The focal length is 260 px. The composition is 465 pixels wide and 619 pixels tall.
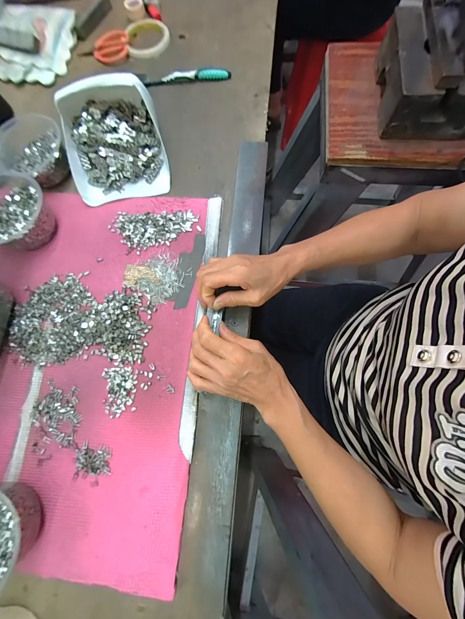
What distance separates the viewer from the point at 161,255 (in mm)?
397

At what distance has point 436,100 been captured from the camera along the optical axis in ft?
1.353

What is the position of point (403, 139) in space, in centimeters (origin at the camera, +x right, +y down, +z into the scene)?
(31.7, -31.7, 47.6)

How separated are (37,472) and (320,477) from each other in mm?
355

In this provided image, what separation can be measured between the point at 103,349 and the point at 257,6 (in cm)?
75.6

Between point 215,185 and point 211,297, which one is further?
point 215,185

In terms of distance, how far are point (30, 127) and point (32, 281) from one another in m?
0.272

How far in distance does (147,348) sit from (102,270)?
0.478 feet

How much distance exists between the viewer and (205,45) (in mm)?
527

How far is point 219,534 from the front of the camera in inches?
12.25

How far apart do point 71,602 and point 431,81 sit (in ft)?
2.852

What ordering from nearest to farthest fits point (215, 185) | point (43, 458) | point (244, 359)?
point (244, 359)
point (43, 458)
point (215, 185)

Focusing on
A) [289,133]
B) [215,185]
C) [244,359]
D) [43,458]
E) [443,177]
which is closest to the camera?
[244,359]

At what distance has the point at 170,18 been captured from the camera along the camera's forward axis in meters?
0.535

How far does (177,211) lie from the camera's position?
0.412m

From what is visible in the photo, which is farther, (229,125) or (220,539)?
(229,125)

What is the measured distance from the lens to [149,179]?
44.1cm

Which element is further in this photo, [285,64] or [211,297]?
[285,64]

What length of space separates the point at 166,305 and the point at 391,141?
0.511m

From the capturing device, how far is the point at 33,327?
1.233 feet

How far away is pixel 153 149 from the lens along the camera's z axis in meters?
0.438

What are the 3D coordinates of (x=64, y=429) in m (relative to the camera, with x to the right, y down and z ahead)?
(-0.224, 0.160, 0.342)

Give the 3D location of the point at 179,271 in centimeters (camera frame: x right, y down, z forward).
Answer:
(-8.1, -5.8, 39.0)
